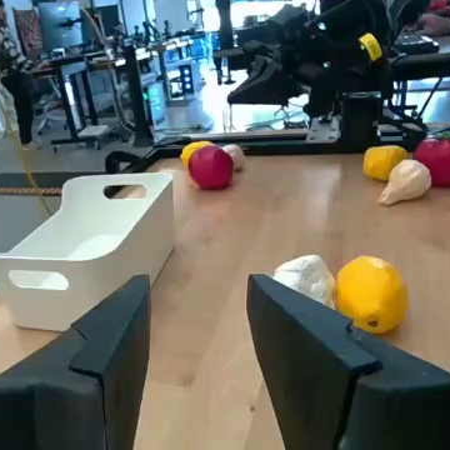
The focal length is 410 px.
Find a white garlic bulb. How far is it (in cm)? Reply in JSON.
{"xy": [408, 186], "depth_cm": 47.5}
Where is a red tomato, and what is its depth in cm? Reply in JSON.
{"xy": [446, 151], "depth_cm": 48.6}
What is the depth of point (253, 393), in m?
0.27
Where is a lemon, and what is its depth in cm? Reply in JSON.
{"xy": [371, 289], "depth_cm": 29.3}
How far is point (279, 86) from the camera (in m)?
0.55
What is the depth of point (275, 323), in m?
0.09
